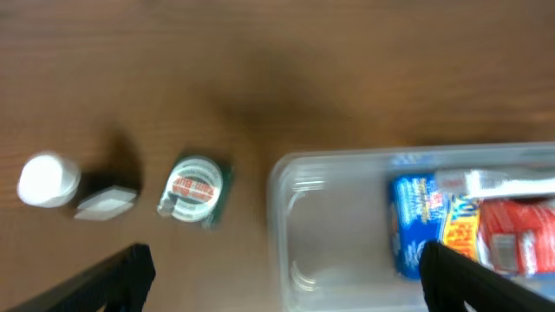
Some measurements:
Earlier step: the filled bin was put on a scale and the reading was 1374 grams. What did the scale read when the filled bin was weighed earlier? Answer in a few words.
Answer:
1374 grams
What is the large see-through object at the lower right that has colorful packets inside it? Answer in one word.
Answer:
Bin
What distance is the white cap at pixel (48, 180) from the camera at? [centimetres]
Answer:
20.1 centimetres
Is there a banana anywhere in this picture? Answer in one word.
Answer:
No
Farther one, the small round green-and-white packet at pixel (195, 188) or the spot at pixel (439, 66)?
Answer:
The spot at pixel (439, 66)
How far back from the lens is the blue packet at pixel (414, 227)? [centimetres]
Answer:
27.7 centimetres
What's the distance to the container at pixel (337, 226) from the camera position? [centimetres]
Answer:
30.7 centimetres
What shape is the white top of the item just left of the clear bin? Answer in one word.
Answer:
Round
